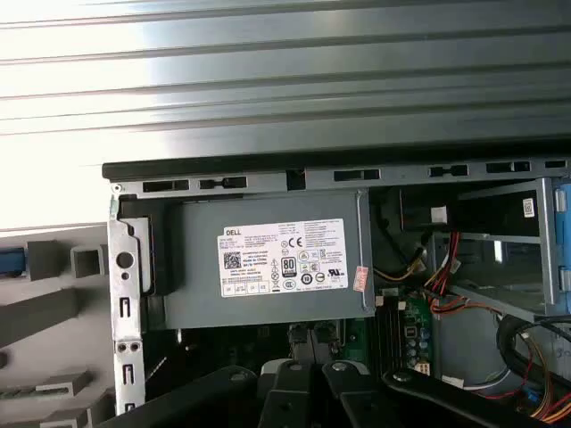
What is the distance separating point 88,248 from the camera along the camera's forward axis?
329 mm

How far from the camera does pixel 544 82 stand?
37.9 centimetres

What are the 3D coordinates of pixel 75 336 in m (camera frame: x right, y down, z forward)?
(-0.218, 0.123, 0.363)

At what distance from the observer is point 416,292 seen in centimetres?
35.8

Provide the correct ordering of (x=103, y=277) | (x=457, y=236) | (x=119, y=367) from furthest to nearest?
(x=103, y=277)
(x=457, y=236)
(x=119, y=367)

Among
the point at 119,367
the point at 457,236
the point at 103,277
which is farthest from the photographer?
the point at 103,277

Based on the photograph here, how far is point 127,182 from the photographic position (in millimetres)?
205

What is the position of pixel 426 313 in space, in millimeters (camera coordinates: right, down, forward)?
(144, 97, 360)

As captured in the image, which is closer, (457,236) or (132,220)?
(132,220)

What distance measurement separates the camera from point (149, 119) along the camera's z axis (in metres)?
0.373

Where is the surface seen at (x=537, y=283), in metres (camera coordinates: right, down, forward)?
(0.248, 0.065, 0.343)

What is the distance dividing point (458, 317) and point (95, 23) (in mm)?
497

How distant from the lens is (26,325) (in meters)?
0.290

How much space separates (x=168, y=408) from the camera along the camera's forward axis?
90mm

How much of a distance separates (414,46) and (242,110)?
19.8cm

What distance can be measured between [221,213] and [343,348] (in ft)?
0.712

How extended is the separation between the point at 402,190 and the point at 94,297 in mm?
324

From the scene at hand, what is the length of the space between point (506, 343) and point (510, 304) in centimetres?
8.9

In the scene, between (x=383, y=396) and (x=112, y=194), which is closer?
(x=383, y=396)

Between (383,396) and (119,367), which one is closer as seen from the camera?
(383,396)

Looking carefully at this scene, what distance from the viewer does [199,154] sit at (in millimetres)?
373

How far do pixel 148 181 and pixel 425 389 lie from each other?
0.175m

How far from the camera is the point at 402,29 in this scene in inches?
14.87
